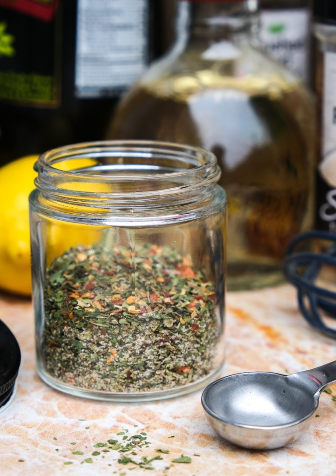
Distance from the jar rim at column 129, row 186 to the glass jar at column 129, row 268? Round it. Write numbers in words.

three centimetres

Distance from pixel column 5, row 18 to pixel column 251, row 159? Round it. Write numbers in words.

twelve centimetres

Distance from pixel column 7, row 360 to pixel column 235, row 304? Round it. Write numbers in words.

eleven centimetres

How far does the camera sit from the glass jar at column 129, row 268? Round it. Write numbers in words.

thirty-two centimetres

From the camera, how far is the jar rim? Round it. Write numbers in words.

thirty-four centimetres

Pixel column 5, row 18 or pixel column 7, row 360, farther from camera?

pixel column 5, row 18

